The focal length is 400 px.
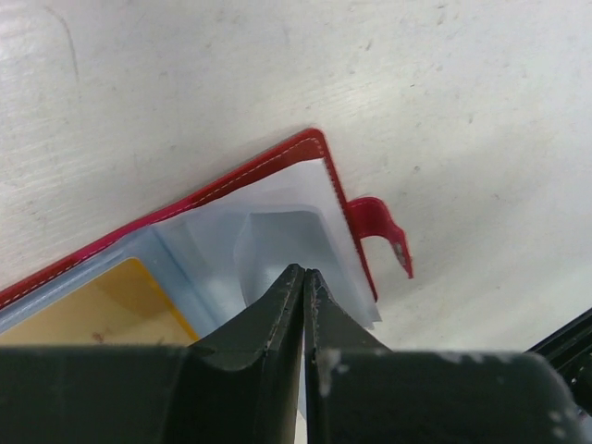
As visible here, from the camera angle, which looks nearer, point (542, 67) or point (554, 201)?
point (542, 67)

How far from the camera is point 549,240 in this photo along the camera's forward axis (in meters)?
0.273

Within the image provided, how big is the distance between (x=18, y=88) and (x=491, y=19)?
0.611 ft

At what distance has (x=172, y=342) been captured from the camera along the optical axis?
0.526 ft

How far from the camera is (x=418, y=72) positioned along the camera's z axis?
0.172m

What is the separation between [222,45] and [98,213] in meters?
0.071

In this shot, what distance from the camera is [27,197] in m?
0.131

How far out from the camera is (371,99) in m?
0.168

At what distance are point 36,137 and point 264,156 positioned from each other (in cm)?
7.4

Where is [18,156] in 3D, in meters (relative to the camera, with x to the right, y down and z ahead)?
(-0.084, -0.020, 0.125)

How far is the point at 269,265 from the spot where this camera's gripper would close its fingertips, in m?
0.017

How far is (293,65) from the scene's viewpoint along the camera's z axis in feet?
0.487

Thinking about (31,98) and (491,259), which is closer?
(31,98)

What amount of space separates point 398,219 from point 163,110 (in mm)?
122

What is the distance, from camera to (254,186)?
0.471ft

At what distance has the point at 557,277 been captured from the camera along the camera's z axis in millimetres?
299

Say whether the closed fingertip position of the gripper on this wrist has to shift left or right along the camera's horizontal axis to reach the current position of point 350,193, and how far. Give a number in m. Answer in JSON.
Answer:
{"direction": "right", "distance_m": 0.022}

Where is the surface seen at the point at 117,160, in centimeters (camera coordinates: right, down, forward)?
(-5.9, -2.1, 13.7)

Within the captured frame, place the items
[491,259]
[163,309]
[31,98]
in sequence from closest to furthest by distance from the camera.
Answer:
[31,98] < [163,309] < [491,259]

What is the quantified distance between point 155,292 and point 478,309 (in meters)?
0.218

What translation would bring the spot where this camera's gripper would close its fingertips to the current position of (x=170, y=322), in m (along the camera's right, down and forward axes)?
(-0.051, 0.020, 0.007)

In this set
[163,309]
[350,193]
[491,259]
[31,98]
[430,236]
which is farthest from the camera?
[491,259]

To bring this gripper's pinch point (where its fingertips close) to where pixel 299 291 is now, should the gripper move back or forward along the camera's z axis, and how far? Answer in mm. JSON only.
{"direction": "back", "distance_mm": 36}

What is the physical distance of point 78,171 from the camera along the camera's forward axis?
0.134m

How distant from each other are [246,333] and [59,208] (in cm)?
9.0

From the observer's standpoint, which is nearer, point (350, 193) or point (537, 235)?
point (350, 193)

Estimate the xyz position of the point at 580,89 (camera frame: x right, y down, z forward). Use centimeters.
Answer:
(16.5, -7.7, 22.2)
